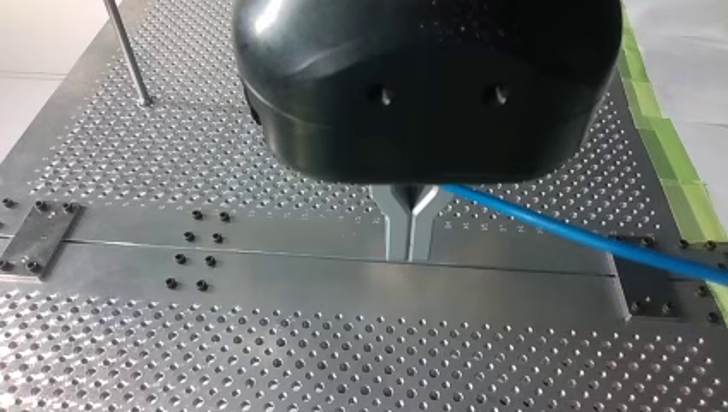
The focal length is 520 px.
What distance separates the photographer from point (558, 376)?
0.465m

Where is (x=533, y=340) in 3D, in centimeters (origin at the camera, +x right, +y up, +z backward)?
(15.2, -11.0, -48.7)

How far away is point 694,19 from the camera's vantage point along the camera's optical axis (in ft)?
2.920

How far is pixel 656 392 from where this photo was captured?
45.7 centimetres

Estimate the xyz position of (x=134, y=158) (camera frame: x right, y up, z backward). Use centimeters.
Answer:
(-28.5, 7.7, -63.4)

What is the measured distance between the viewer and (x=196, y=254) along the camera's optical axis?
21.36 inches

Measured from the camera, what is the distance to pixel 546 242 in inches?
22.18

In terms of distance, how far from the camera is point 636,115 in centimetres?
70.8

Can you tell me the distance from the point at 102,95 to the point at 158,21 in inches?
7.80

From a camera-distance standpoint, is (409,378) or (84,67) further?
(84,67)

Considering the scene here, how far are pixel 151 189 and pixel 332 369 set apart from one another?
30.7cm

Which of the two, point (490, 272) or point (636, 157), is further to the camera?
point (636, 157)

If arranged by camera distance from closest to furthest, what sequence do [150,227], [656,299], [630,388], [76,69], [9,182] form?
[630,388]
[656,299]
[150,227]
[9,182]
[76,69]

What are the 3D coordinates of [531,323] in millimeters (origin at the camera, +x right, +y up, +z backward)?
(154, -97, -499)

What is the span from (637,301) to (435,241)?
0.674ft

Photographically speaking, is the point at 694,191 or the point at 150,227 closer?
the point at 150,227

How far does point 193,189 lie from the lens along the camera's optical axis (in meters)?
0.602

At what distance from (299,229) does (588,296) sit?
30.5 cm

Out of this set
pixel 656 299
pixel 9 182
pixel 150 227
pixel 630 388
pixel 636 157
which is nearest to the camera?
pixel 630 388

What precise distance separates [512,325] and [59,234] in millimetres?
474

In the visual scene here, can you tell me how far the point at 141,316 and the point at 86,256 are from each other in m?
0.103

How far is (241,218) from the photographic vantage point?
22.65 inches

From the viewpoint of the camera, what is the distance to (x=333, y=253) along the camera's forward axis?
54.8 centimetres
